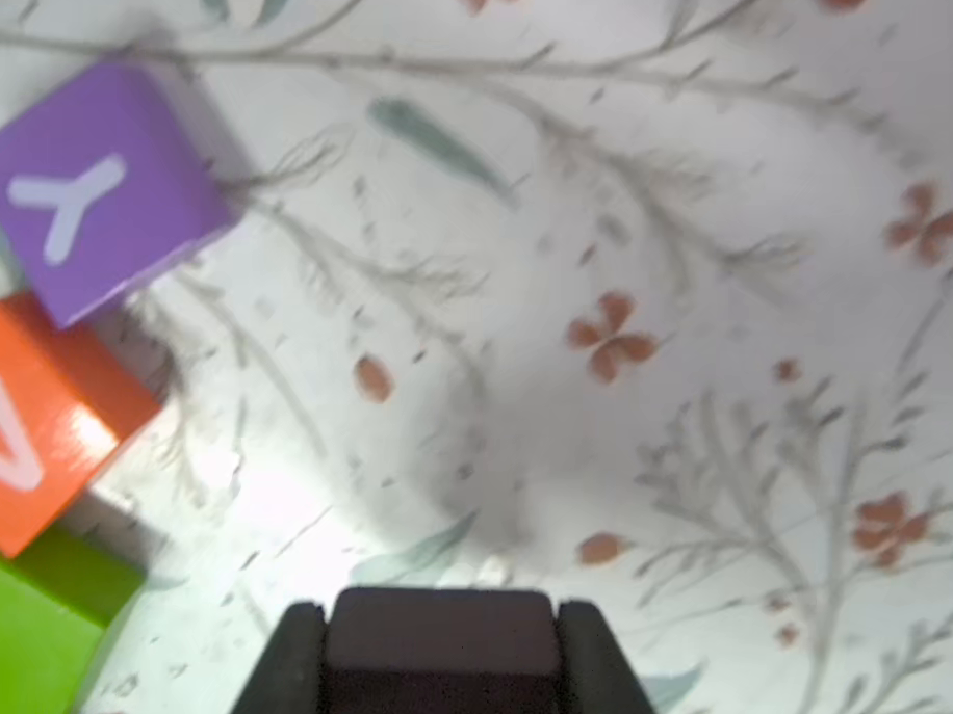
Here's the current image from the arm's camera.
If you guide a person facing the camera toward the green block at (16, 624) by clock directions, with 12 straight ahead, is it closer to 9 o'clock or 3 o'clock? 3 o'clock
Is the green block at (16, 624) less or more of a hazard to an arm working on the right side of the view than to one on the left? Less
